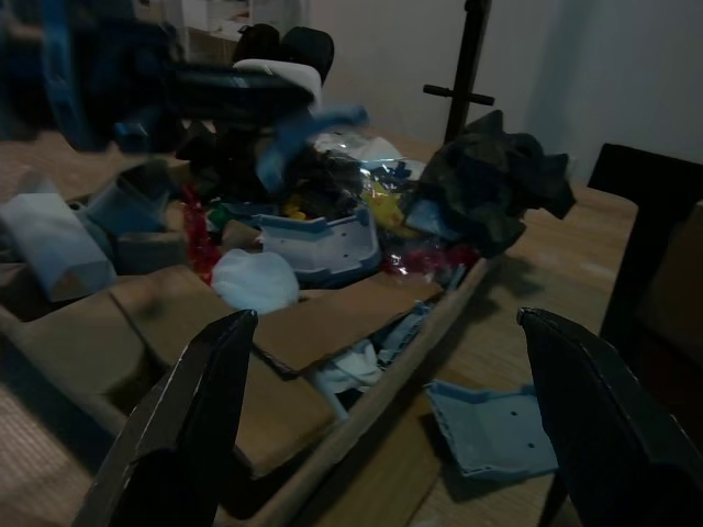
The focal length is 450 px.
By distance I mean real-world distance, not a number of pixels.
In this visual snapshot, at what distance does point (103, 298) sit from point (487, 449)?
20.5 cm

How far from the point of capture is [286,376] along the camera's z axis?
0.186 meters

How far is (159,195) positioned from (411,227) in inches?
6.75

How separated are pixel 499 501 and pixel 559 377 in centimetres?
14.5

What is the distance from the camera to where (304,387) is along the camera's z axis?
0.594 feet

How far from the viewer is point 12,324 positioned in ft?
0.674

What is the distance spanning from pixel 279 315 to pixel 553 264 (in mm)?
284

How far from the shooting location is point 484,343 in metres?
0.295

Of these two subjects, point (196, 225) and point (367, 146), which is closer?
point (196, 225)

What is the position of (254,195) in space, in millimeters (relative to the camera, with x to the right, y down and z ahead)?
(-72, -45, 332)

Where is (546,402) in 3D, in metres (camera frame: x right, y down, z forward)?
(0.042, 0.031, 0.094)

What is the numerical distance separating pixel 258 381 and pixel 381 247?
5.22 inches

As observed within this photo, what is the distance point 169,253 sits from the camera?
0.275 metres

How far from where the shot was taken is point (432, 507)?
195 millimetres

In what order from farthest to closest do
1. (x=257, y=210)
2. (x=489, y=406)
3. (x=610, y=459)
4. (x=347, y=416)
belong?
(x=257, y=210) > (x=489, y=406) > (x=347, y=416) > (x=610, y=459)

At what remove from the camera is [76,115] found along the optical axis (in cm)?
18.2

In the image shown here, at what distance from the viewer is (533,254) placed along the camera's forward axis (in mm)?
406

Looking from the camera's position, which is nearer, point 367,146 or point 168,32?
point 168,32

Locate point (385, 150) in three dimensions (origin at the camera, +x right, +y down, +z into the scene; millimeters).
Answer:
(30, -94, 396)

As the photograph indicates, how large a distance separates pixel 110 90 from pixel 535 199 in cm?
24.5

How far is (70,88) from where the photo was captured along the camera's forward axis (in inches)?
6.93

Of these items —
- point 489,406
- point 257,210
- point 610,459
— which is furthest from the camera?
point 257,210

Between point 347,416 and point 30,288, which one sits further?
point 30,288
